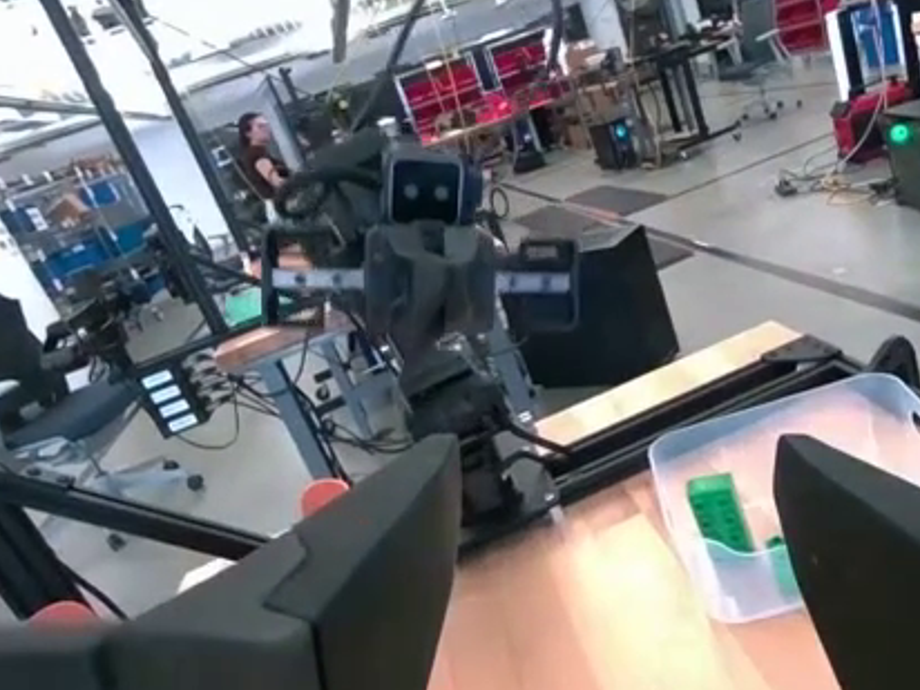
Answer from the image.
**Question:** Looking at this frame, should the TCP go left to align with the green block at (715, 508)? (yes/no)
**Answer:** No

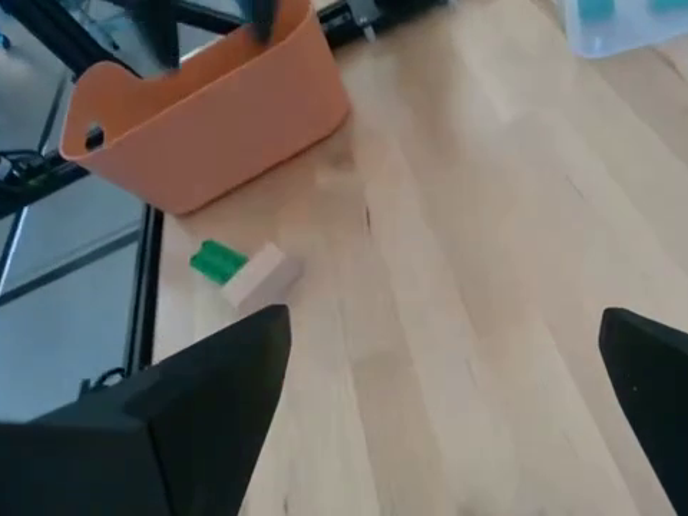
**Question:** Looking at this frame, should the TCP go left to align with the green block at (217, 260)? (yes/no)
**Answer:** Yes

